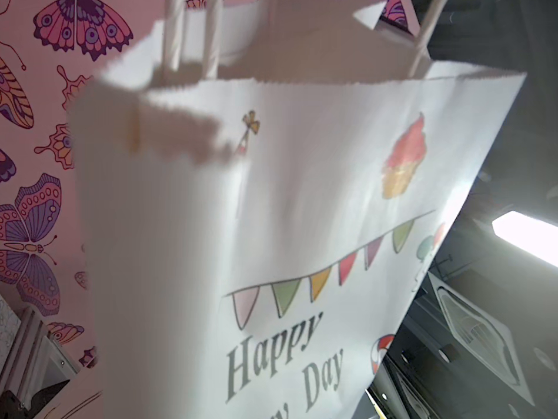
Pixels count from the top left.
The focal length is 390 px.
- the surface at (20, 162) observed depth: 62.4 centimeters.
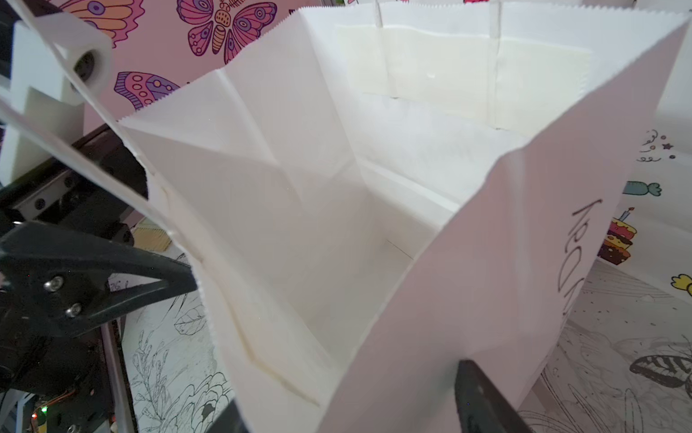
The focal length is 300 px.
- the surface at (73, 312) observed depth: 17.1 centimeters.
